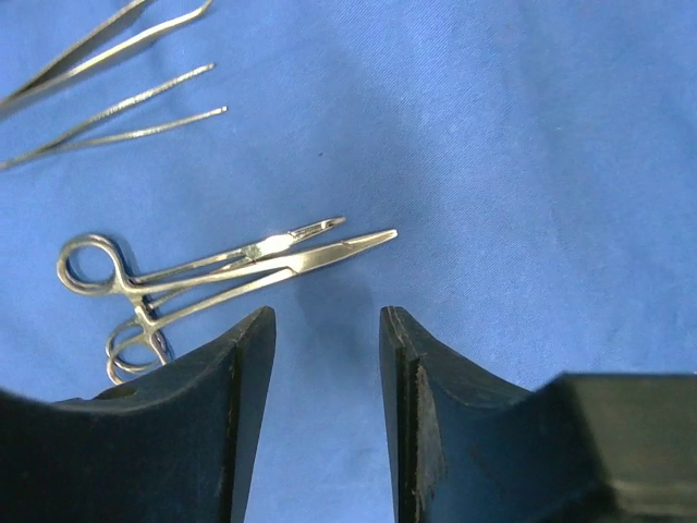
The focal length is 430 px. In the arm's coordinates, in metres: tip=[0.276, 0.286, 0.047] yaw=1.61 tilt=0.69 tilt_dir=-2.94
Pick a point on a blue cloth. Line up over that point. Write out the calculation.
Blue cloth: at (514, 133)
Spot straight below the gripper: (335, 294)
Gap right in the picture ≈ 0.064 m
Gap up in the picture ≈ 0.063 m
Picture right, in the arm's axes = (cos(yaw), sin(yaw)) = (cos(1.61), sin(1.61)) = (-0.039, 0.999)
Picture up, in the arm's axes = (-sin(yaw), cos(yaw)) = (-0.999, -0.039)
Move = gap right * picture right + gap up * picture up = 0.064 * (-0.039, 0.999) + 0.063 * (-0.999, -0.039) = (-0.065, 0.061) m
Target = tip + move = (0.276, 0.286) + (-0.065, 0.061) = (0.211, 0.347) m
Distance to move = sqrt((-0.065)^2 + 0.061^2) = 0.089 m
Lined up already (within 0.02 m)? 0.089 >= 0.02, so no
